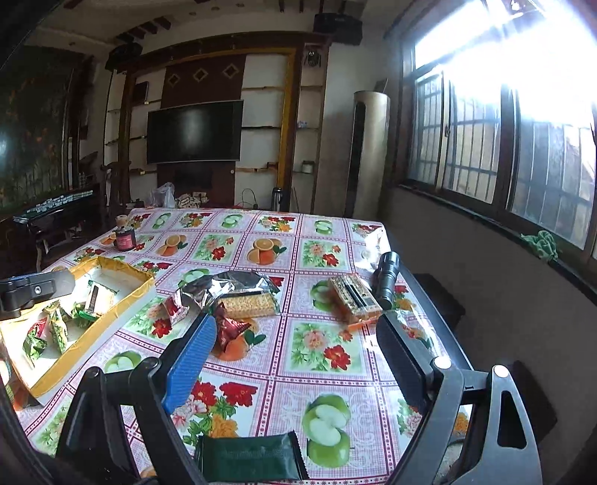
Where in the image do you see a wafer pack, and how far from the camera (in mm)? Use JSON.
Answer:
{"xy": [355, 296], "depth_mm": 359}

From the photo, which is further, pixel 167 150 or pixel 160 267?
pixel 167 150

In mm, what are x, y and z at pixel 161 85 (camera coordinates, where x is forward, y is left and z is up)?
(1902, 1667, 2065)

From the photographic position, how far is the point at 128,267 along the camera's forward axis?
13.48 inches

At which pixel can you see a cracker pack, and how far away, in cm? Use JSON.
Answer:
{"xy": [247, 304], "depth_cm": 32.5}

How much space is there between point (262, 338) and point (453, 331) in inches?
43.77

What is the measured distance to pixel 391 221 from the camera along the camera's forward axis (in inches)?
75.85

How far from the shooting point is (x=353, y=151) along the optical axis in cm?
193.4

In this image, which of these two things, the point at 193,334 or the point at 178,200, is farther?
the point at 178,200

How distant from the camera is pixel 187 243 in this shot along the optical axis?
52.1 centimetres

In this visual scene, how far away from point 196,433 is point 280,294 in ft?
0.88

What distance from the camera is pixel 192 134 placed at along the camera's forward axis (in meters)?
2.10

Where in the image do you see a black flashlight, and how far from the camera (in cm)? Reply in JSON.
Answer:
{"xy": [386, 278], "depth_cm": 39.4}

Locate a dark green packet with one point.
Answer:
[247, 459]

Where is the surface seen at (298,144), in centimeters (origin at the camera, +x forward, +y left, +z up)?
(218.4, -2.4, 111.2)

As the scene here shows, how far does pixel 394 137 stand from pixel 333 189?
2.726 ft

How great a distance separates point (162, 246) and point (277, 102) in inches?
86.97

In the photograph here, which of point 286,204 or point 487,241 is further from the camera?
point 286,204

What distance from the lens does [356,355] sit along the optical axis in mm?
269

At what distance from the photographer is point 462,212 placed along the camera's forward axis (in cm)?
99.6

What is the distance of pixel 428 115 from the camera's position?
1.61 meters
